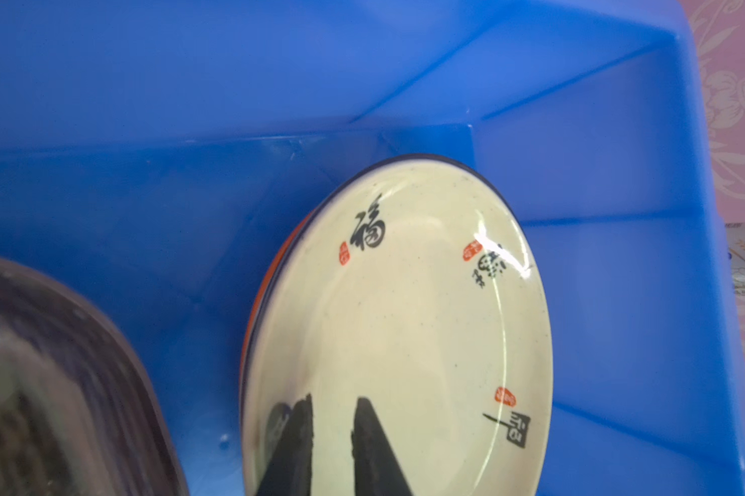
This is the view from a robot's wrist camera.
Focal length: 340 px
Laterally, the blue plastic bin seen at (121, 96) lies away from the gripper tips by 2.1 inches left.
Looking through the camera, the blue plastic bin is about 3.4 inches away.
In the eye-in-hand camera, the up/down gap between the gripper's aim and the blue plastic bin is 3.0 inches up.
